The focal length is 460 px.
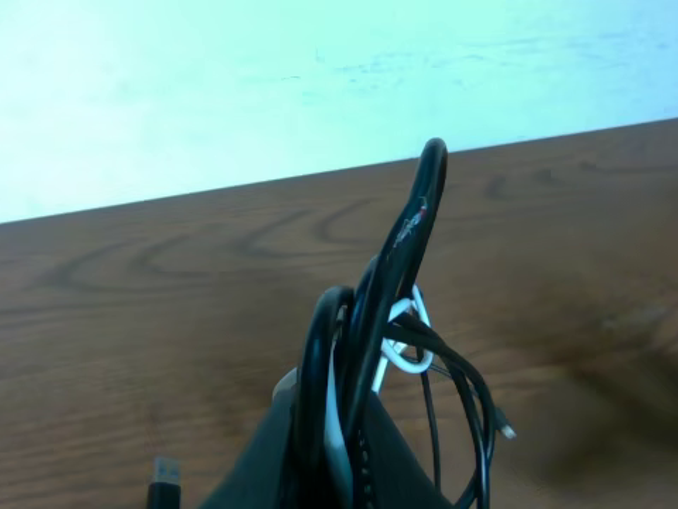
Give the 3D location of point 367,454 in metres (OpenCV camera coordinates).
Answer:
(0.004, 0.030, 0.068)

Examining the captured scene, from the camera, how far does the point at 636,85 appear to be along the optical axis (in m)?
0.677

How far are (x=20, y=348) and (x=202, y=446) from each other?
0.670 feet

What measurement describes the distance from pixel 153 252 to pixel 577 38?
22.80 inches

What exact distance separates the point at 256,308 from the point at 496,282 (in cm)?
26.4

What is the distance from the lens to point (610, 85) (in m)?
0.660

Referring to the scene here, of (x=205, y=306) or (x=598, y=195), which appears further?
(x=598, y=195)

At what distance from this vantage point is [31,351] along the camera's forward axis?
42.0 centimetres

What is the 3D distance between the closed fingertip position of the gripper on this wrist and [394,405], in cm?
33.8

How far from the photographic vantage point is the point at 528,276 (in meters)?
0.520

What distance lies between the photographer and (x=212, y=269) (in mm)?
497

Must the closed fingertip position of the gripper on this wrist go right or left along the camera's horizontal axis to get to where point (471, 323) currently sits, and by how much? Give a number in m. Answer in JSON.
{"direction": "right", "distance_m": 0.139}

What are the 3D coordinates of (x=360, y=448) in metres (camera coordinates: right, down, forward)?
(0.003, 0.031, 0.072)

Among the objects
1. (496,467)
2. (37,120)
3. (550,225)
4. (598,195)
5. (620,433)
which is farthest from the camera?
(598,195)

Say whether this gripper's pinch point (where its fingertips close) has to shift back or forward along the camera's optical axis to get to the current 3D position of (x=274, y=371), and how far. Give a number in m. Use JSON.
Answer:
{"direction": "forward", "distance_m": 0.331}

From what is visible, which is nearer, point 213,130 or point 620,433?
point 620,433

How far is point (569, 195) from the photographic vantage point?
61.7cm

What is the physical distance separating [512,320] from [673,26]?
0.475 m

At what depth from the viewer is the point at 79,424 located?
0.380 metres

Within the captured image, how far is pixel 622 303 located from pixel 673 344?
0.196 ft

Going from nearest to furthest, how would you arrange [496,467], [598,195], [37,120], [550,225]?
[496,467], [37,120], [550,225], [598,195]

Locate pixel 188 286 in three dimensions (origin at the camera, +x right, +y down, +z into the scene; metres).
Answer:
(-0.158, 0.033, 0.480)

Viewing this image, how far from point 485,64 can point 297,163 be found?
26.3cm

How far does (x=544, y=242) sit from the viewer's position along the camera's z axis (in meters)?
0.557

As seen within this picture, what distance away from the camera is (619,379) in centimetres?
44.5

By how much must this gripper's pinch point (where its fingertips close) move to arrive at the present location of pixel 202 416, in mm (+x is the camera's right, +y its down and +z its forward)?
(-115, 106, 298)

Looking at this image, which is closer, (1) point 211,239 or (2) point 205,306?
(2) point 205,306
